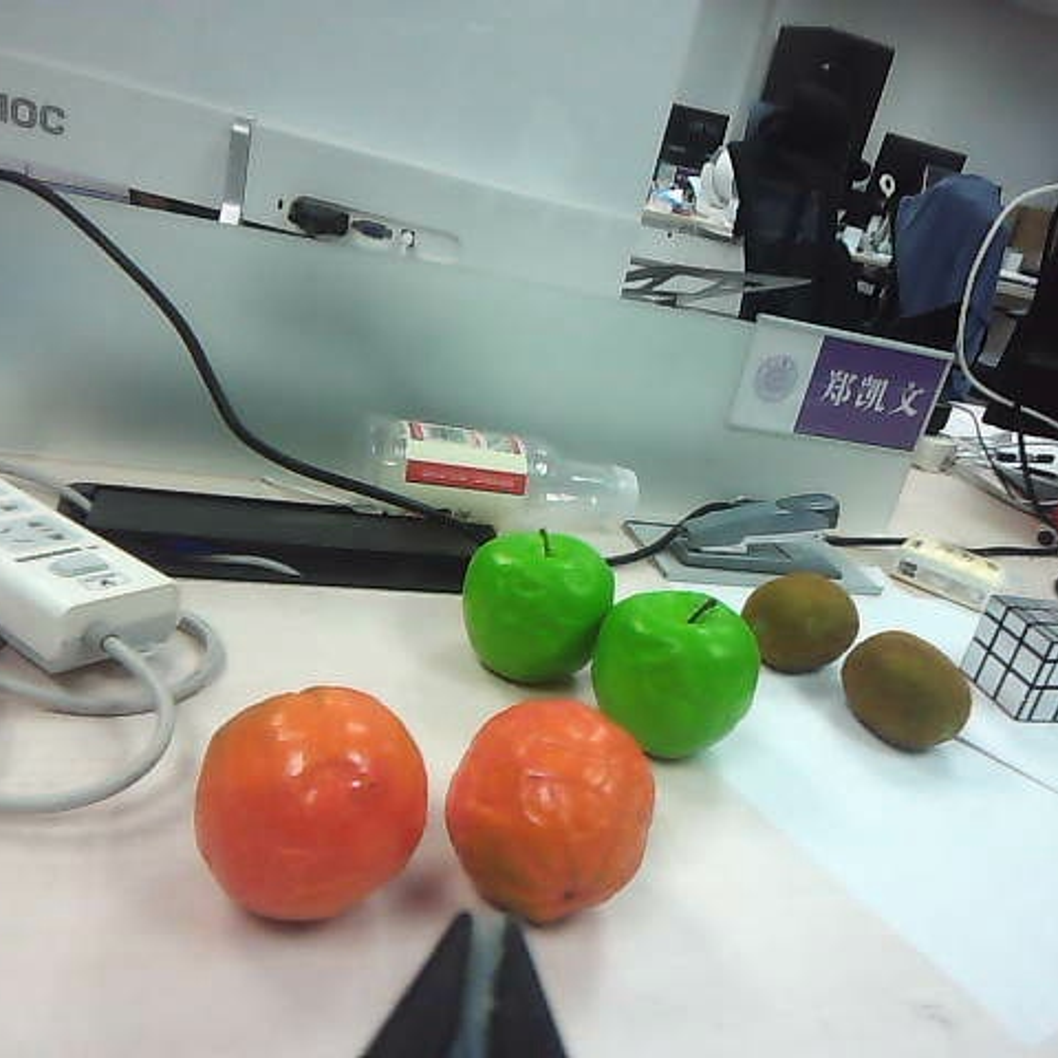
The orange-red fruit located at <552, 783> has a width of 7 centimeters.
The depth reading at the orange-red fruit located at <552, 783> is 34 centimeters.
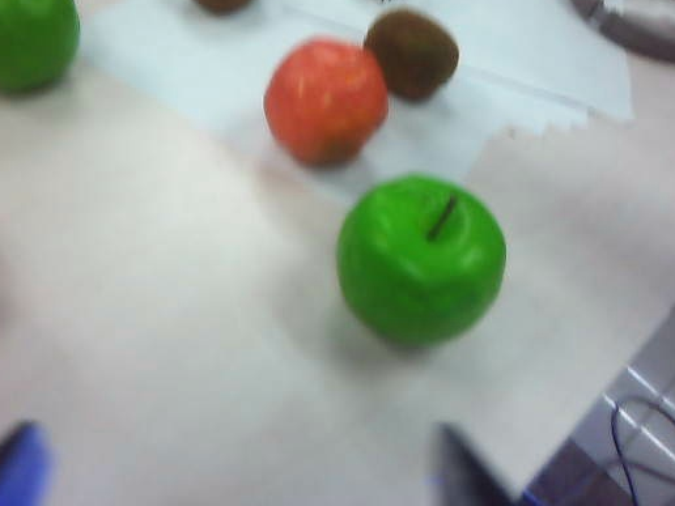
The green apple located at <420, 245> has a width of 8 centimeters.
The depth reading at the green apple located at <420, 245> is 27 centimeters.
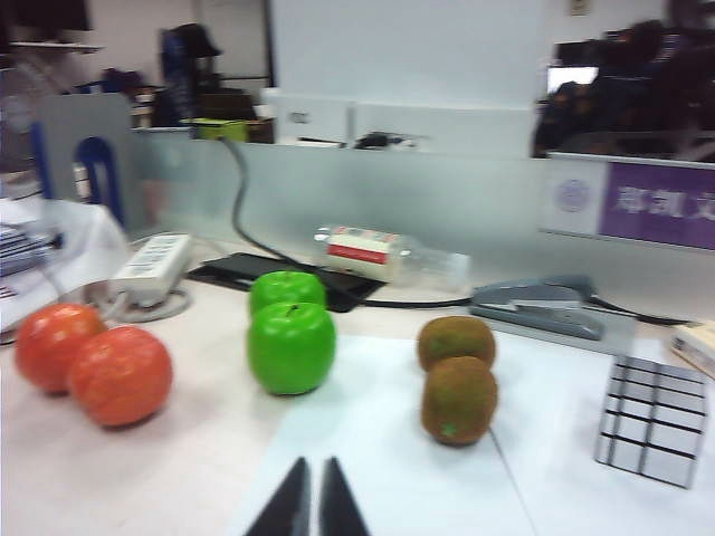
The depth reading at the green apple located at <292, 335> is 41 centimeters.
